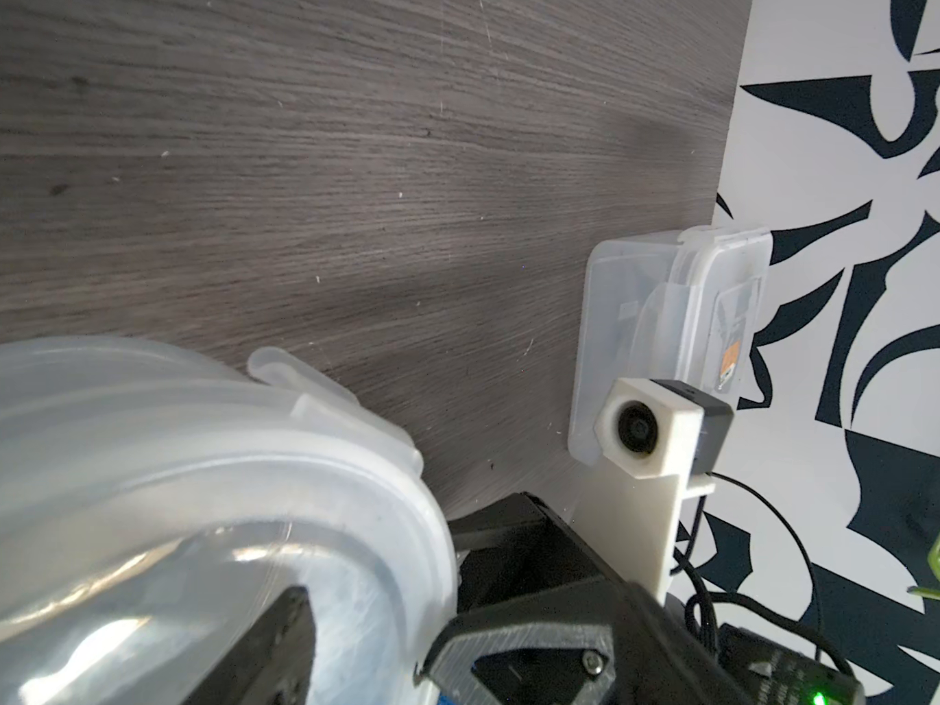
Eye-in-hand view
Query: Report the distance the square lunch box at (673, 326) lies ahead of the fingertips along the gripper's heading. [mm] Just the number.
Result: 182
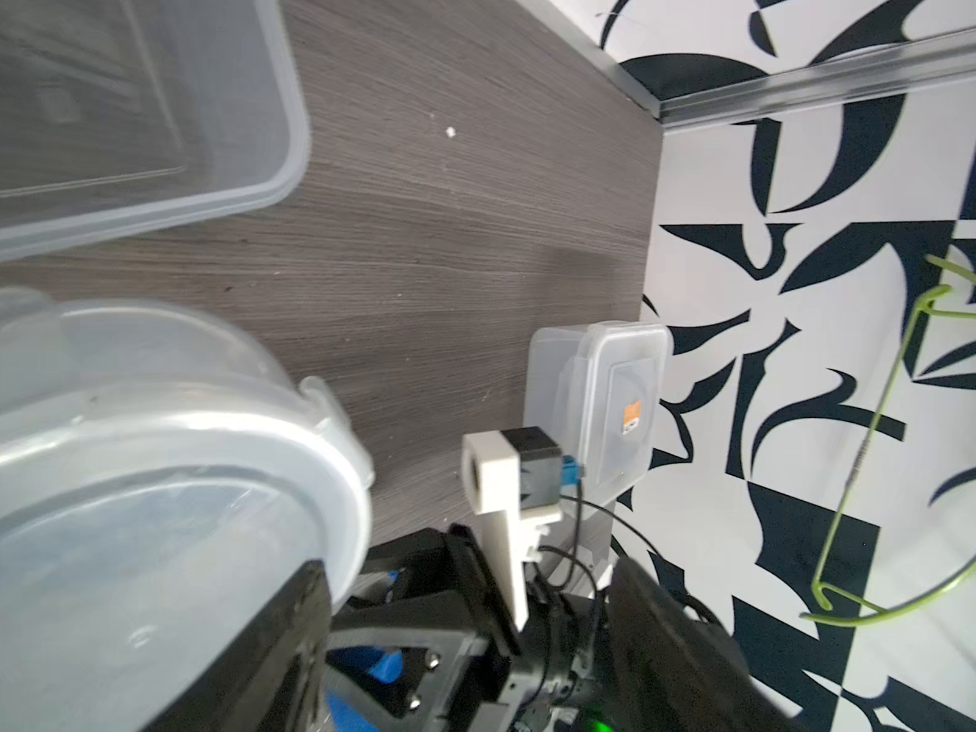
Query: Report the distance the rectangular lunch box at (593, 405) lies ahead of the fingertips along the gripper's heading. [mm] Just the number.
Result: 247
